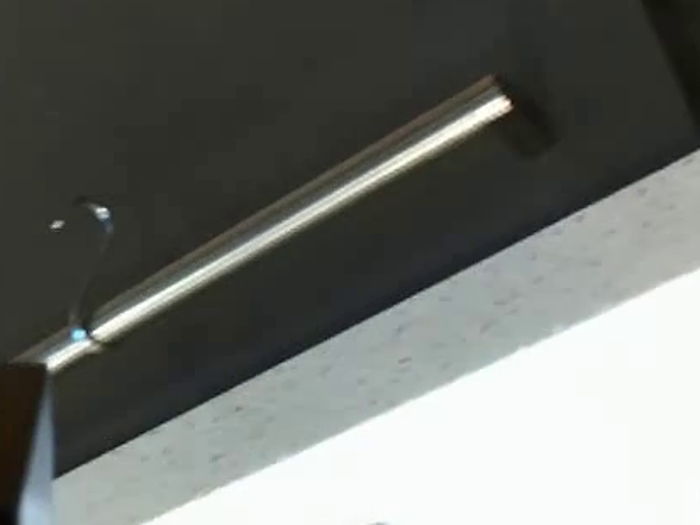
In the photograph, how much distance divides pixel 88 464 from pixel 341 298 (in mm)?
129

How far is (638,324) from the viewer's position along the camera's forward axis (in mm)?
402

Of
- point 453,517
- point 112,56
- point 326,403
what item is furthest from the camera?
point 112,56

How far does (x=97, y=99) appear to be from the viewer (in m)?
0.57

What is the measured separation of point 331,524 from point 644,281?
0.564 feet

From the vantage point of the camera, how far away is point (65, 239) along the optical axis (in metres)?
0.55

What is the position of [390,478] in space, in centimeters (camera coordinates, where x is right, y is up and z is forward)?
(1.4, -8.1, 47.2)

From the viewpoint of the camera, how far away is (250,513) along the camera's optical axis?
47.7 centimetres

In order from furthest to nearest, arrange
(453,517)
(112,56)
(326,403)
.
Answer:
(112,56)
(453,517)
(326,403)

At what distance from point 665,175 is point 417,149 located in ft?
0.28

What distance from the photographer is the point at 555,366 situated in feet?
1.37

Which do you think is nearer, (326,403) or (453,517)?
(326,403)

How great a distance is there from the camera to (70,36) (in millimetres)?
606

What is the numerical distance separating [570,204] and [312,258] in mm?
100

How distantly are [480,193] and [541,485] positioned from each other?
0.12m

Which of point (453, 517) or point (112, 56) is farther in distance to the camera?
point (112, 56)

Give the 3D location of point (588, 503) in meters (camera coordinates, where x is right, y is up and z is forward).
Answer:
(0.091, -0.095, 0.508)

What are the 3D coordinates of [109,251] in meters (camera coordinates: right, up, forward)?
(-0.105, 0.005, 0.533)

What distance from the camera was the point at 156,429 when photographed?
0.48m

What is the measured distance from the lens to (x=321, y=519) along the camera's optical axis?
1.605 ft

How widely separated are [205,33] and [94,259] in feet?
0.37

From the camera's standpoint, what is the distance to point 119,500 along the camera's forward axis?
48.0cm
